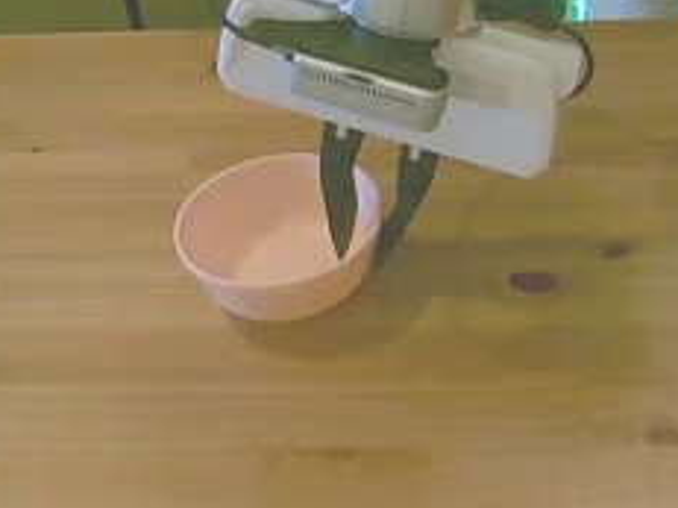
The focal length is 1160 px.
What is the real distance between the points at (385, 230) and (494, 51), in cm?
14.2
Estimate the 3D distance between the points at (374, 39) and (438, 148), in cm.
7.6
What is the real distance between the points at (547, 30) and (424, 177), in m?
0.118
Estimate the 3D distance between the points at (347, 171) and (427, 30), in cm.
12.2
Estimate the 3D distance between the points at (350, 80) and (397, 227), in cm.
9.9
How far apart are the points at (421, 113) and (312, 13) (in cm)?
8.1
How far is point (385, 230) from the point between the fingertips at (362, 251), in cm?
3.4
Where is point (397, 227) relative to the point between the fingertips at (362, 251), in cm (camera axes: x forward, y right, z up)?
-2.8, 2.4, 1.7
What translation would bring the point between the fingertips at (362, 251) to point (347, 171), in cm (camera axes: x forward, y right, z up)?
-3.6, -0.5, 5.1
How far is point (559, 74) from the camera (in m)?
0.623
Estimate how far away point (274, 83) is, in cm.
65.9
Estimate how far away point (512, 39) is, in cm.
62.4
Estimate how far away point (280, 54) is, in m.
0.650
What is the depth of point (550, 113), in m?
0.624
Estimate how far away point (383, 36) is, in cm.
61.7
